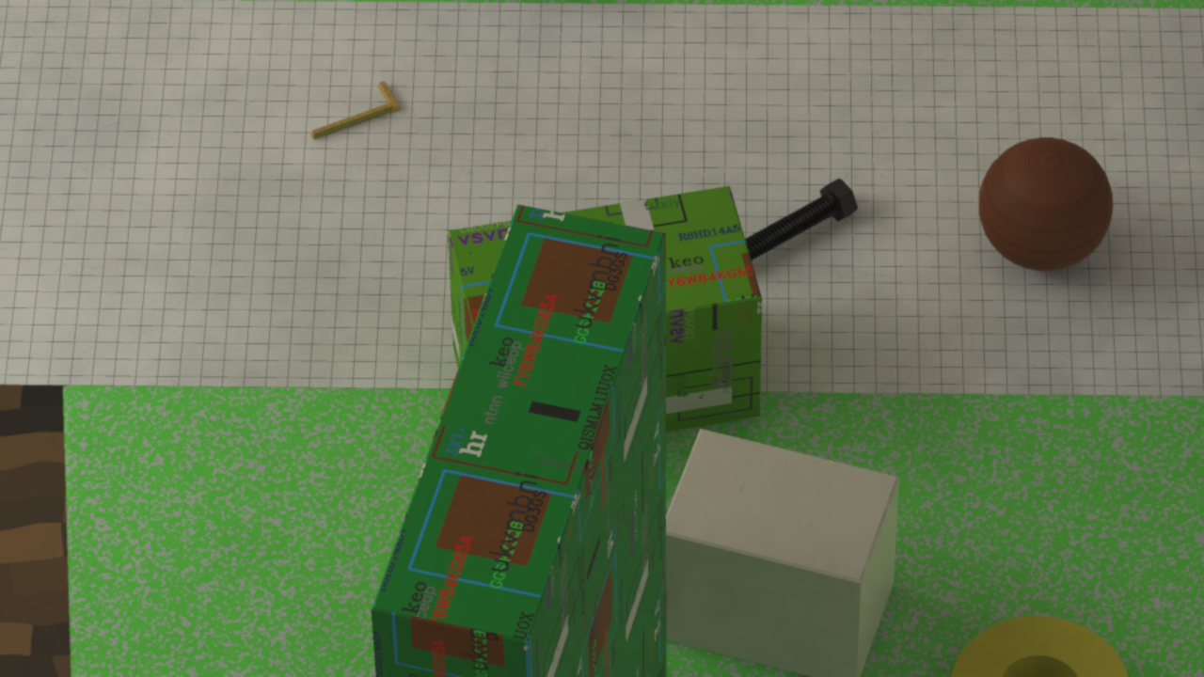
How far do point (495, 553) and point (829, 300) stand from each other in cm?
46.8

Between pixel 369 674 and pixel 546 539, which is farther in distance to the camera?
pixel 369 674

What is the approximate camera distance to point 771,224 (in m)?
2.29

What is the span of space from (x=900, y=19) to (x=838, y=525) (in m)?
0.34

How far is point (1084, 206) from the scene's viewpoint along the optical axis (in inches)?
88.33

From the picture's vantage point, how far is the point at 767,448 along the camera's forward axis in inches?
83.94

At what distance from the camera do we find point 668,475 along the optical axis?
2.21m

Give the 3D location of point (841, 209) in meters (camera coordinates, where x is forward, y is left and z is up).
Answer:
(2.291, -0.102, 0.055)

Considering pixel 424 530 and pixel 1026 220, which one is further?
pixel 1026 220

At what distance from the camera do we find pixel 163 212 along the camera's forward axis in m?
2.31

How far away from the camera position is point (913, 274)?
7.486 ft

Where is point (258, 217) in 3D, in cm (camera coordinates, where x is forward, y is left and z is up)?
(230.5, 14.8, 5.2)

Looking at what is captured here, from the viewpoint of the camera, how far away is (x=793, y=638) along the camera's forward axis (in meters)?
2.13

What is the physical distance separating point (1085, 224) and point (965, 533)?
0.484 ft

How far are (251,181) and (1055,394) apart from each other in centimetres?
36.1

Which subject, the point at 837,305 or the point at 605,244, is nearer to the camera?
the point at 605,244

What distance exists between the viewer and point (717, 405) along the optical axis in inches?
87.47
